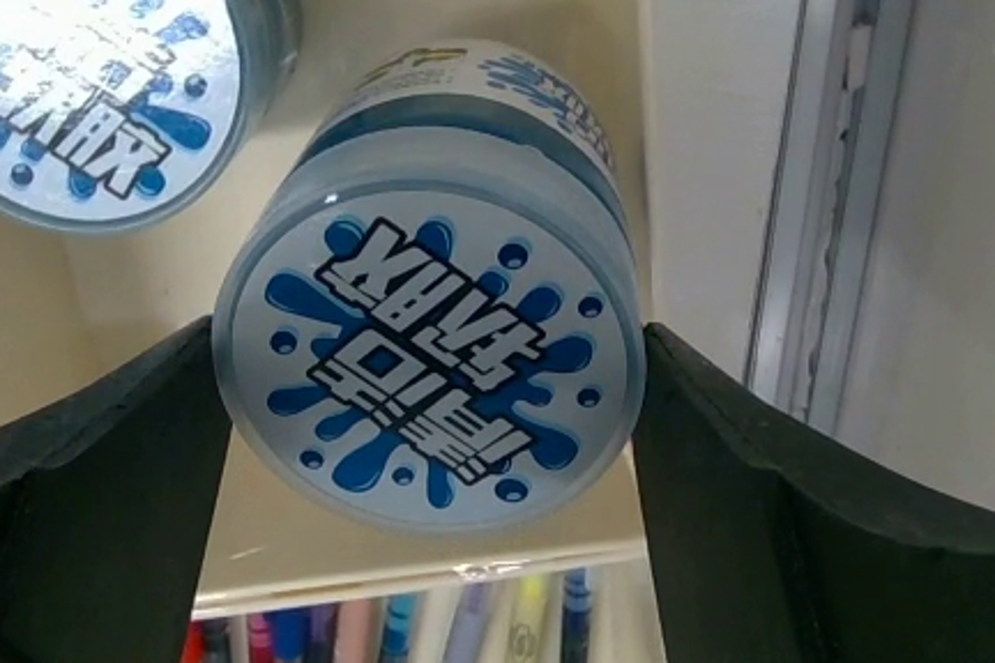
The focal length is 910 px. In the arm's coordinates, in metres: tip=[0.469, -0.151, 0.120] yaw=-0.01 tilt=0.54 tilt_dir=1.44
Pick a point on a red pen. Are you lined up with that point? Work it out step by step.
Red pen: at (263, 657)
Going straight down, the gripper lands at: (429, 339)
Offset right in the picture ≈ -0.052 m
Offset up in the picture ≈ -0.158 m
Picture right, in the arm's axes = (cos(yaw), sin(yaw)) = (cos(-0.01), sin(-0.01)) = (1.000, -0.010)
Picture up, in the arm's axes = (-sin(yaw), cos(yaw)) = (0.010, 1.000)
Move = offset right * picture right + offset up * picture up = -0.052 * (1.000, -0.010) + (-0.158) * (0.010, 1.000) = (-0.054, -0.157) m
New position = tip + move = (0.469, -0.151) + (-0.054, -0.157) = (0.415, -0.308) m
Length of the move = sqrt((-0.054)^2 + (-0.157)^2) = 0.166 m
Lined up (within 0.02 m)? 0.166 >= 0.02, so no
